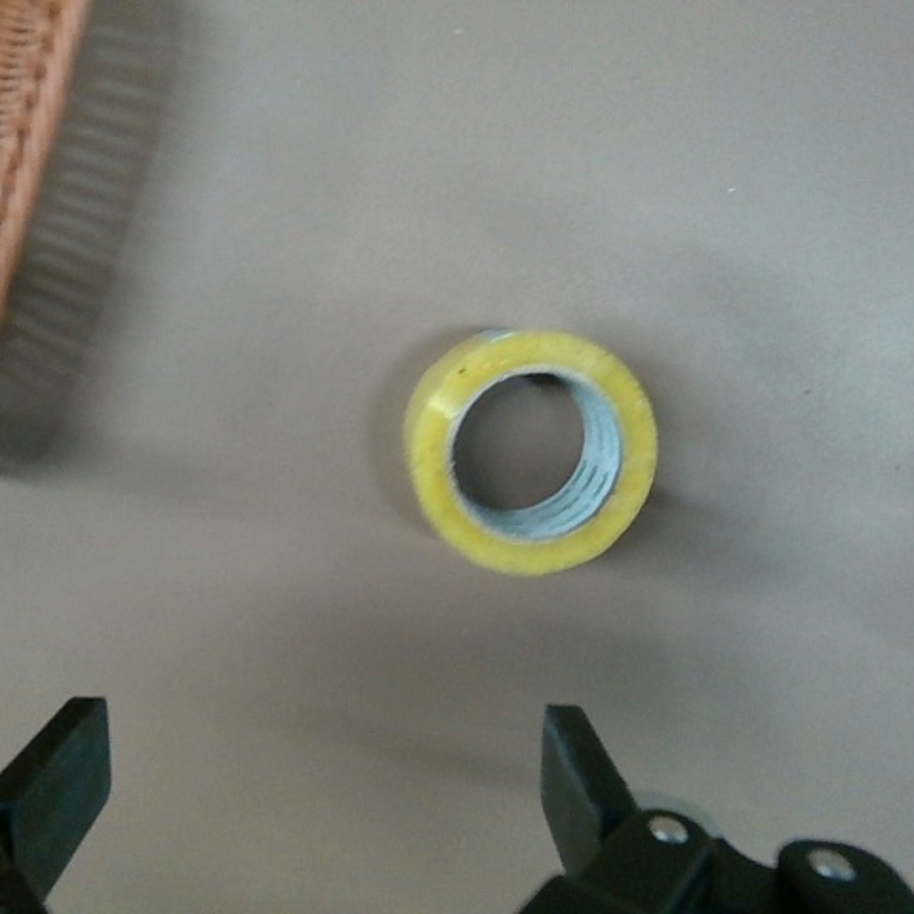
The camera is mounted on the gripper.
If we only count the gripper's forward direction, how far is the tape near (530, 452) from the fingertips?
[A] 0.071m
[B] 0.124m
[C] 0.218m
Answer: C
What direction, left or right, puts the gripper in line with the tape near (530, 452)?
[A] left
[B] right
Answer: B
